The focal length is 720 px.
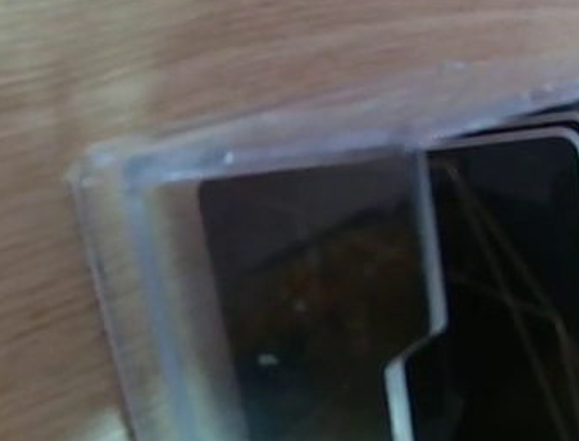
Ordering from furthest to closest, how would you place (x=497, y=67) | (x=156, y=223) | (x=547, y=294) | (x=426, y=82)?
(x=497, y=67)
(x=426, y=82)
(x=156, y=223)
(x=547, y=294)

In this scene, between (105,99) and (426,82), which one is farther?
(426,82)

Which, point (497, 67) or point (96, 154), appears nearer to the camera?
point (96, 154)

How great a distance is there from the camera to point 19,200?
3.61 inches

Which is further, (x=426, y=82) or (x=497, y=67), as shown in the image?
(x=497, y=67)

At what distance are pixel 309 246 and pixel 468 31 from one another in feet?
0.308

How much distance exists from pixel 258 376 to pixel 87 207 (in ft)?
0.115

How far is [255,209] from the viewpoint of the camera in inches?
3.90

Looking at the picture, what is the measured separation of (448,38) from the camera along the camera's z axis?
0.158m

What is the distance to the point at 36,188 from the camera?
94 mm

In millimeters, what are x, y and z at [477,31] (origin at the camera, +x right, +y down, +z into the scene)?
(46, -45, 167)

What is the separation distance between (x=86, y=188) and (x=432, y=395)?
5.5cm

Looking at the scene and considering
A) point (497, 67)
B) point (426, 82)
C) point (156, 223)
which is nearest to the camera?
point (156, 223)

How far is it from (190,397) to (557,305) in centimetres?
5.8

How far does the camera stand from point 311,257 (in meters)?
0.095

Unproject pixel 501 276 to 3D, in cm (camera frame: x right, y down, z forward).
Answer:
(2.6, 0.7, 8.7)

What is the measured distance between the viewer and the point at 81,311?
0.099 metres

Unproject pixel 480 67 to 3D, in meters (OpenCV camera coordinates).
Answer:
(0.047, -0.036, 0.168)

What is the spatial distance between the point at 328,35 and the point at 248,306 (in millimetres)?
56

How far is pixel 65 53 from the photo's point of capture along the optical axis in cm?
9.5

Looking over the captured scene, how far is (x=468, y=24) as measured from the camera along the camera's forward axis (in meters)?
0.164

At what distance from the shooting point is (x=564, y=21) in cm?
20.3
